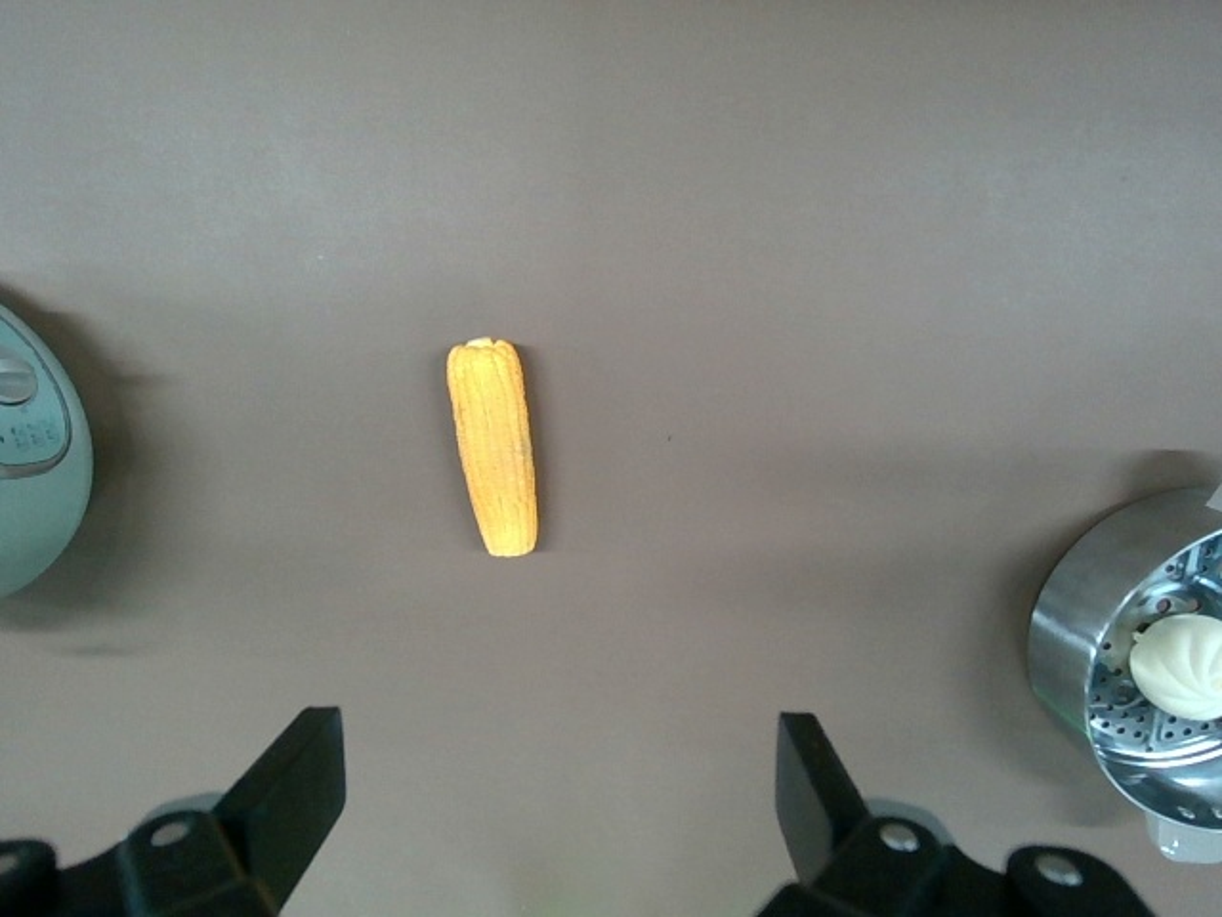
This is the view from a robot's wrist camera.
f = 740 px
Which one's nearer, the steamer or the corn? Use a full sentence. Measured from the camera, the closer of the steamer and the corn is the corn.
open gripper how much for the corn? Roughly is fine. Use a full sentence. The true width of the corn is 5 centimetres.
How far is the round white bun located at (1180,667) from the steamer located at (1129,660)? Roughly is fine. Use a full sentence. The round white bun and the steamer are 4 centimetres apart.
Length of the corn (longest side)? Roughly is fine. Use a full sentence. The object referred to as the corn is roughly 15 centimetres long.
